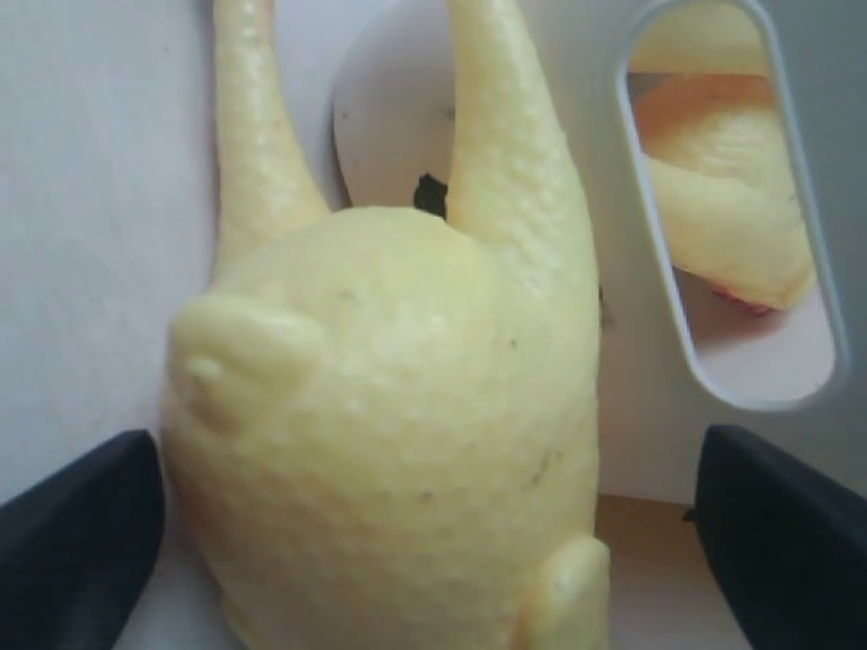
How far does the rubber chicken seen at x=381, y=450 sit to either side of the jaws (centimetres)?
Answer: Left by 0.7 centimetres.
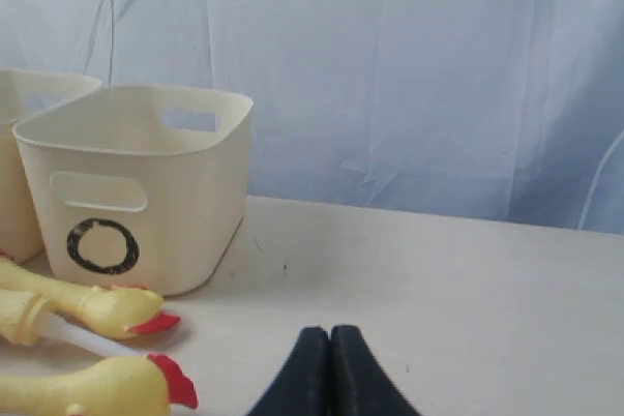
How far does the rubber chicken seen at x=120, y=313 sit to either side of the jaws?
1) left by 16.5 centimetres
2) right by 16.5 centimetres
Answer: 1
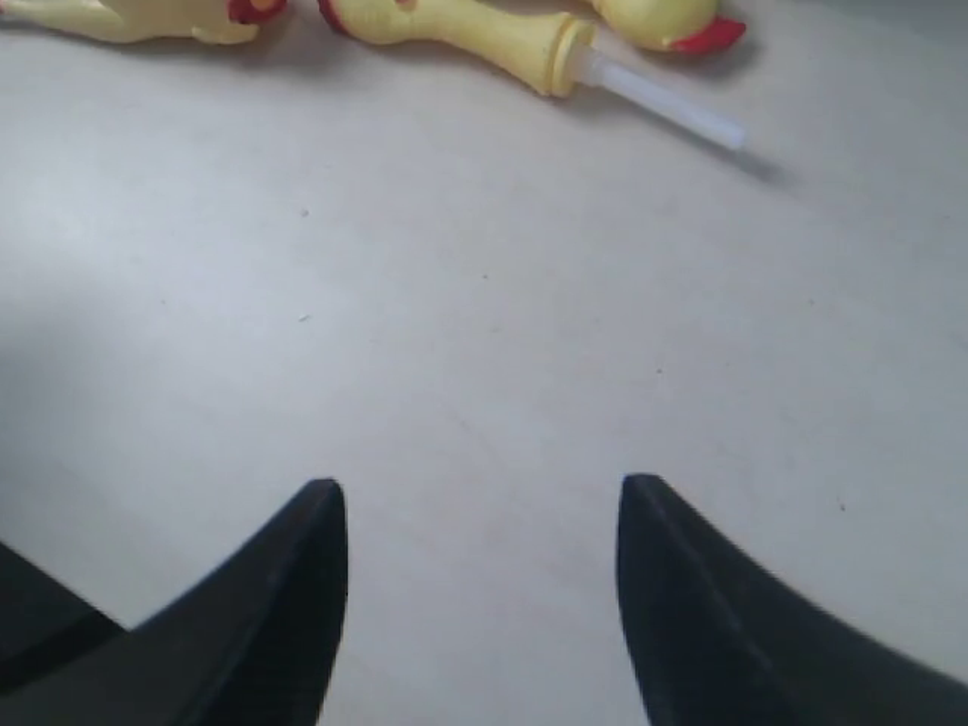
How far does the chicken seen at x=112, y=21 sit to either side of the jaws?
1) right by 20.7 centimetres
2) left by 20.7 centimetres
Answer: 2
